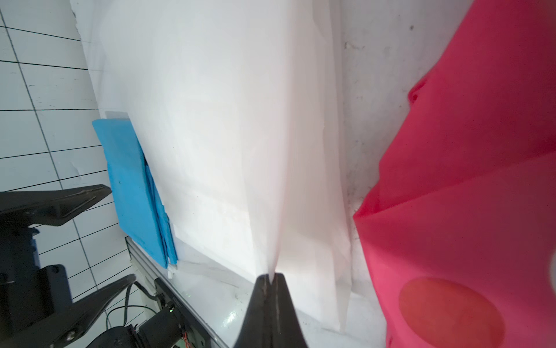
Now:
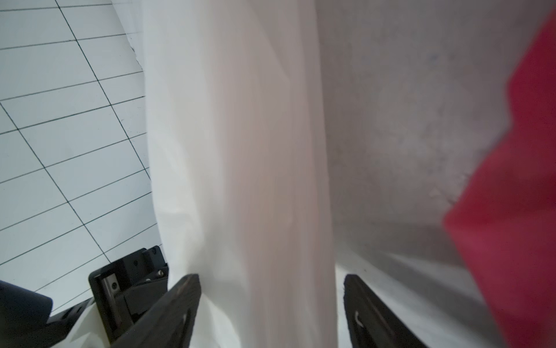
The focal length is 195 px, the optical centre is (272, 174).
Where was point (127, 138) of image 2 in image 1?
[27, 108]
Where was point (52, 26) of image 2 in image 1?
out of view
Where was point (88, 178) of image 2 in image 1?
out of view
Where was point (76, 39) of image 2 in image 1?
out of view
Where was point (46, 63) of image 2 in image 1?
out of view
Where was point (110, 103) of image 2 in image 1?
[12, 59]
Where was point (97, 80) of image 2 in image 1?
out of view
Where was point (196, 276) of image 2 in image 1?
moved
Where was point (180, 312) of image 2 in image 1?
on the gripper
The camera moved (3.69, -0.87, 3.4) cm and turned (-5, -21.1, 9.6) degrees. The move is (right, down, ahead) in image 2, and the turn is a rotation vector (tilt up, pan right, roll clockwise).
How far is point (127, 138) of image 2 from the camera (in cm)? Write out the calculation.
Same point in image 1: (27, 108)
Lens distortion: small
Corrected for the turn = (27, 108) rotated by (5, 21.1, -9.6) degrees = (149, 137)
Shift in x = 149 - 127 = 22 px
Pixels from centre = 149 - 272 = -123 px
Depth = (focal length × move right - pixels from centre × move ahead) / shift = (195 × 3.69 - (-123) × 3.4) / 22 = (719.55 - (-418.2)) / 22 = 1137.75 / 22 = 51.7 cm
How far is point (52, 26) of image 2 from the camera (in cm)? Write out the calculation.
Same point in image 1: out of view, so can't triangulate
Estimated depth ≈ 42.1 cm
